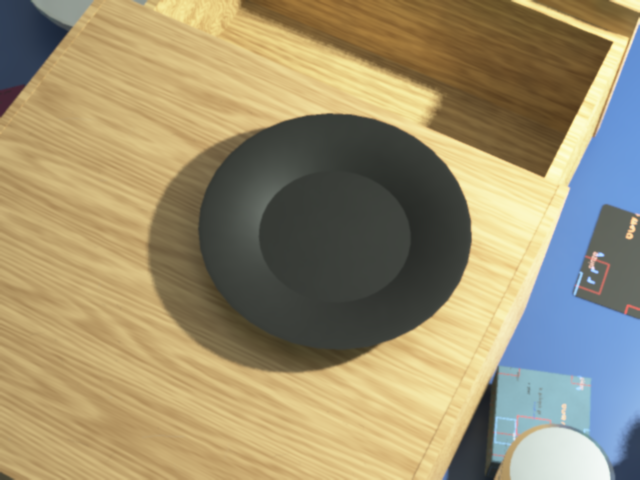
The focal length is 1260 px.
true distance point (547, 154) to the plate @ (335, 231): 0.288 m.
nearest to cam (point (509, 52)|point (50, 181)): Point (50, 181).
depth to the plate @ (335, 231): 0.751 m.
